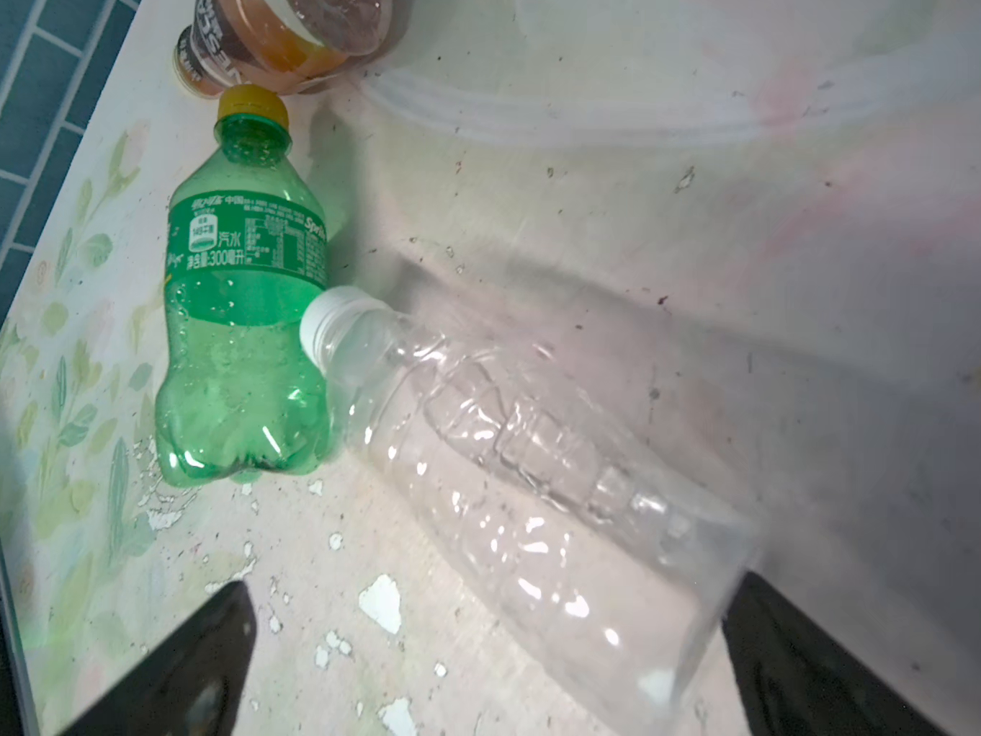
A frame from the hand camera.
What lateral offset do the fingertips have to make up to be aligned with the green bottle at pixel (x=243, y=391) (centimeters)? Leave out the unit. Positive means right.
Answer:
-8.3
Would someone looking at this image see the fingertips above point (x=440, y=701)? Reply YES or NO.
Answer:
YES
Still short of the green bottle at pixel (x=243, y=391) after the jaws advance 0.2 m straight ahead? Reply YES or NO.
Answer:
NO
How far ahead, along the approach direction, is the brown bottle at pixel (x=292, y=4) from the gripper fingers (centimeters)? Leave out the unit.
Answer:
15.9
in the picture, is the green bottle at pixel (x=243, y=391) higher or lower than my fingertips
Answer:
higher
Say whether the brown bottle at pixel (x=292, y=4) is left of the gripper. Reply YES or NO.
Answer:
YES
